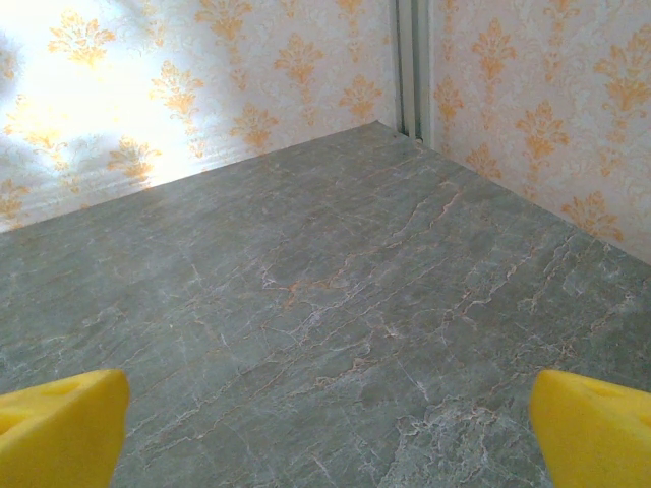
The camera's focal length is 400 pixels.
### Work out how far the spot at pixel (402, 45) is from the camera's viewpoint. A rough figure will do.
Approximately 48 cm

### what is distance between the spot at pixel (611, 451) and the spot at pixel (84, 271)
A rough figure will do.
Approximately 38 cm

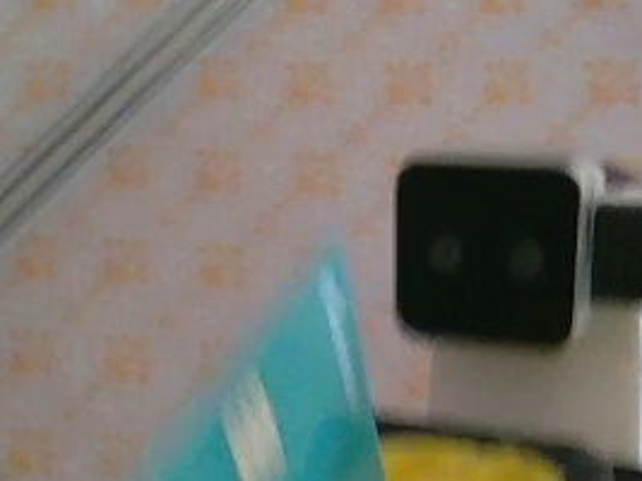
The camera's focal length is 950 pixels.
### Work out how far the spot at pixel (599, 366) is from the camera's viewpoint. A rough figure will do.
Approximately 21 cm

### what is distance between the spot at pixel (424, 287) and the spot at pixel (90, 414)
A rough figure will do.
Approximately 72 cm

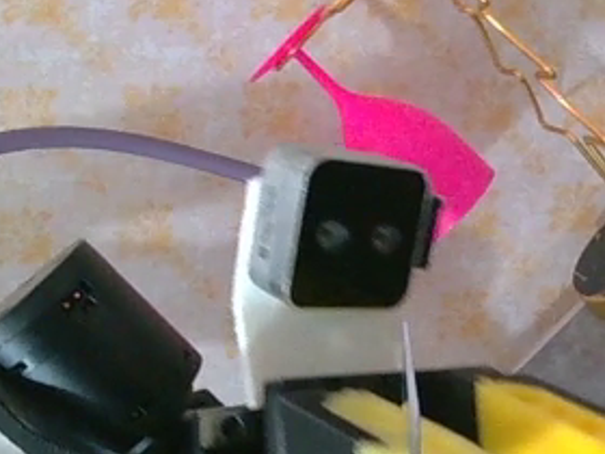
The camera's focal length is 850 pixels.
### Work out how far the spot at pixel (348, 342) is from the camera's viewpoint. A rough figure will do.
Approximately 24 cm

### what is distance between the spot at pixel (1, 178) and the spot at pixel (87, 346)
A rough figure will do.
Approximately 48 cm

